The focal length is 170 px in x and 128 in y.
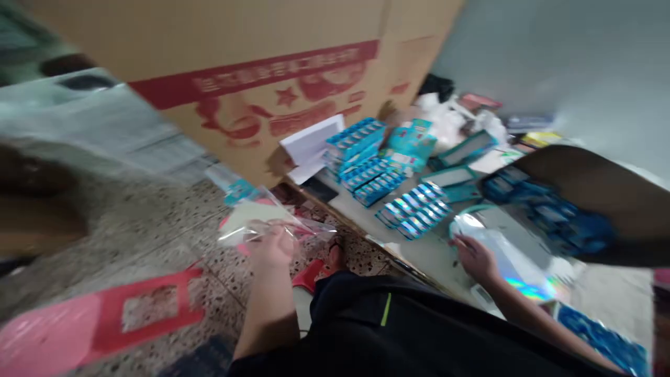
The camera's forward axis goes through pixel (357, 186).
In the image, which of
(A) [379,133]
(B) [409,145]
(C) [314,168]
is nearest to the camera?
(A) [379,133]

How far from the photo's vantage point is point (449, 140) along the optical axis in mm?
796

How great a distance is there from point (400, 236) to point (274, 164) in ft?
1.896

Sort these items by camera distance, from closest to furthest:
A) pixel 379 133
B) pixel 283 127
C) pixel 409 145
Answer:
pixel 283 127 → pixel 379 133 → pixel 409 145

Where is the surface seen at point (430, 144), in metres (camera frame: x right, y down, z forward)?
(0.338, -0.259, 0.774)

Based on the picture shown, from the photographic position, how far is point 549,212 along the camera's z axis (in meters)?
0.688

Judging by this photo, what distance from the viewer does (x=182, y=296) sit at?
1.069 metres

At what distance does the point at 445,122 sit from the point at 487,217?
0.567 metres

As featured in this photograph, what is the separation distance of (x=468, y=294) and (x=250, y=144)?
2.945ft

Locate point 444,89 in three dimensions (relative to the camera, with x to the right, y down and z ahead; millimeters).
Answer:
(474, -699, 905)

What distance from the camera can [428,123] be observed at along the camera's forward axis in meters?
0.751

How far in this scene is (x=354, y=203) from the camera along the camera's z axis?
66.8cm

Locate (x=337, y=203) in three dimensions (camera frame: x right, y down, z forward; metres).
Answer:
(-0.083, 0.090, 0.680)

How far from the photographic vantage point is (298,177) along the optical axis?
0.667m

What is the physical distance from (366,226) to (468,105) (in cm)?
108.3

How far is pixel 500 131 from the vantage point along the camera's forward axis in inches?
35.41

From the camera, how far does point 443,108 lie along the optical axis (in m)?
0.738

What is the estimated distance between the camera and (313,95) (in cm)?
45.3

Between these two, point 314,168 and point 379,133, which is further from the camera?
point 314,168

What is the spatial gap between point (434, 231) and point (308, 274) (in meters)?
0.723

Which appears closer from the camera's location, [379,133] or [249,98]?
[249,98]

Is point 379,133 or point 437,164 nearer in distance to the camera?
point 379,133

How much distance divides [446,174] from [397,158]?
0.253 meters
